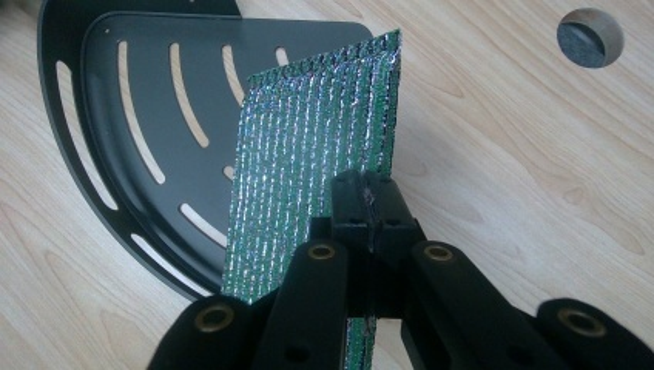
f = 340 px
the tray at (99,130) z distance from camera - 24.3 centimeters
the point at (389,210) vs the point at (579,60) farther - the point at (579,60)
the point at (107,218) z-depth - 19.9 centimeters
